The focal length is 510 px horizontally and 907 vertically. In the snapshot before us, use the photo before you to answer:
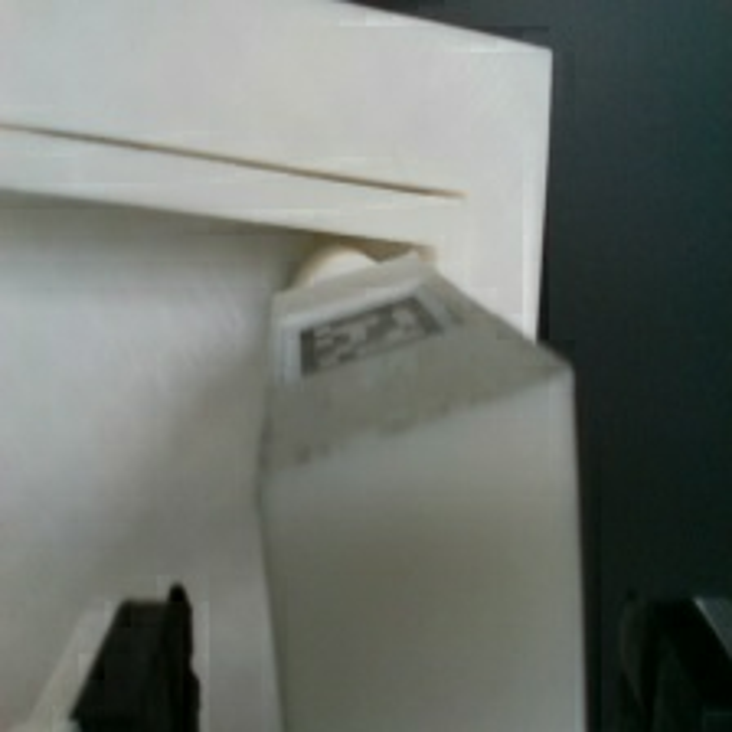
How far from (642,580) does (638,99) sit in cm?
8.8

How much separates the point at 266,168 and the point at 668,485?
144 mm

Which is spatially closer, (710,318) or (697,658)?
(697,658)

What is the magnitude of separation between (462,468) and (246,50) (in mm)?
75

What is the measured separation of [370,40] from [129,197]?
53 mm

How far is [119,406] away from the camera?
5.21 inches

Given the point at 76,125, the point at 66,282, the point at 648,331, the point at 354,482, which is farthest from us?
the point at 648,331

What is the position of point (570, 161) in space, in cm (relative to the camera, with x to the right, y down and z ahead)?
(5.9, -3.3, 15.4)

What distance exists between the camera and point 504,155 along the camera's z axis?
0.393 feet

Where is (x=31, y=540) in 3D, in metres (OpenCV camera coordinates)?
(-0.086, 0.026, 0.131)

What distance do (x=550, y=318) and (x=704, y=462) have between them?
2.57 inches

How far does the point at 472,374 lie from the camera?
0.063m

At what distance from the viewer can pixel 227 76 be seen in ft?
0.347

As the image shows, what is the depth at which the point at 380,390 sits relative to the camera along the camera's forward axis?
6.4 centimetres

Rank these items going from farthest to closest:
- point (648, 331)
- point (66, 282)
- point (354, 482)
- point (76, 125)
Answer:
point (648, 331)
point (66, 282)
point (76, 125)
point (354, 482)

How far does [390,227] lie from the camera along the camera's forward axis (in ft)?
0.380

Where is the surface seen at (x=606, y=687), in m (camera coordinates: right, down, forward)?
(0.080, 0.063, 0.176)

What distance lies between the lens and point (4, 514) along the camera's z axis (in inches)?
5.09

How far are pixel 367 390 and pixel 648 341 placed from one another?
0.134 meters

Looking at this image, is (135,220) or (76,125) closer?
(76,125)

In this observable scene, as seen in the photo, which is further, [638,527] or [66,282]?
[638,527]

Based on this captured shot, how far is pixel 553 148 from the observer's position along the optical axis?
6.00 inches

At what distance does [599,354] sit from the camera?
162mm
